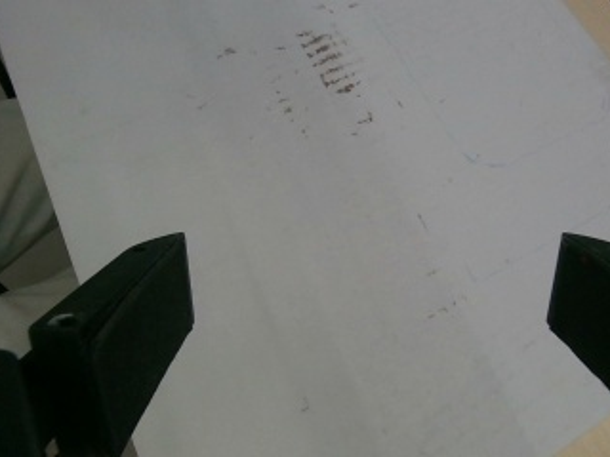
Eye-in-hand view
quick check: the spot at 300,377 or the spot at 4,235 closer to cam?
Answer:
The spot at 300,377.
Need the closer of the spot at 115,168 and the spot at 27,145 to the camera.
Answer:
The spot at 115,168.
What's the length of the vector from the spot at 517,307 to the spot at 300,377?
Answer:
168 millimeters.
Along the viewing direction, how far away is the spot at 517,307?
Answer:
299 millimeters.
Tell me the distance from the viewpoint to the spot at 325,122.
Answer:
337 millimeters.
